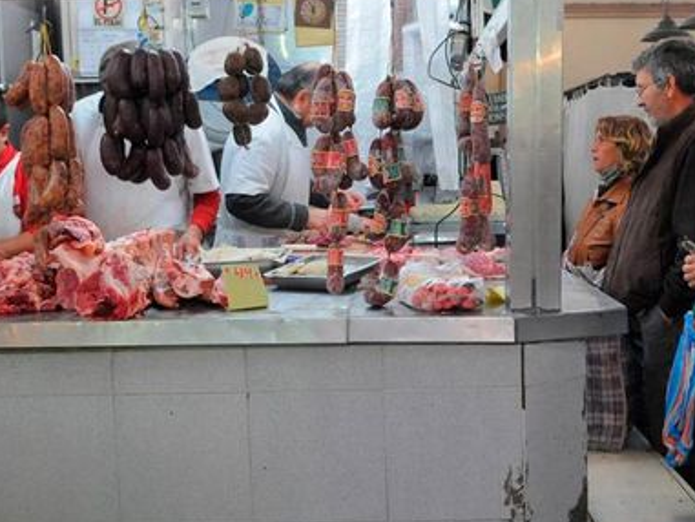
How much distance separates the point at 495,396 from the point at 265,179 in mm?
2822

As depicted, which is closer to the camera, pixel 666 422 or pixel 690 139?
pixel 666 422

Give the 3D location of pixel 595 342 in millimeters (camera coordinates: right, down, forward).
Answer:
(880, 288, 3456)

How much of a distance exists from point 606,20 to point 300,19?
7573 mm

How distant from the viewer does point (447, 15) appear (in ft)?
17.9

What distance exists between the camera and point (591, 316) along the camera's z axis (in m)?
2.71

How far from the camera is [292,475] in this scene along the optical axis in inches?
109

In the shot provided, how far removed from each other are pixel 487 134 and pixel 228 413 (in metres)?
1.19

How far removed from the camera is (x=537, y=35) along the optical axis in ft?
8.69

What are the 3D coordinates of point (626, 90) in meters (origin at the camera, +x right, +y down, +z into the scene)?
(2.40, -1.46, 8.39)

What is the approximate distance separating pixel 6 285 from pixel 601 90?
6602 millimetres

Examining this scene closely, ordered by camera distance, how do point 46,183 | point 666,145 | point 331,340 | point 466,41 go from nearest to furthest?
point 331,340
point 46,183
point 666,145
point 466,41

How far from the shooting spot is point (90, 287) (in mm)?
2806

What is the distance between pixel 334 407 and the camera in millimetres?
2736

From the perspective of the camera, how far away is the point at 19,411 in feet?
9.15

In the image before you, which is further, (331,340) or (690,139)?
(690,139)

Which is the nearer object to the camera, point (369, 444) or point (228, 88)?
point (369, 444)

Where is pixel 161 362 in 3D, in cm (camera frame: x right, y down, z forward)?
(-52, 28, 274)

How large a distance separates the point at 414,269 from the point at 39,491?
1300 millimetres

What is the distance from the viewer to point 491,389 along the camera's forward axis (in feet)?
8.87

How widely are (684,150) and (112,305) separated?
7.25 feet

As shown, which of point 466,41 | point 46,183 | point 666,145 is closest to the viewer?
point 46,183

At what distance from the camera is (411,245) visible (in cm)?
459
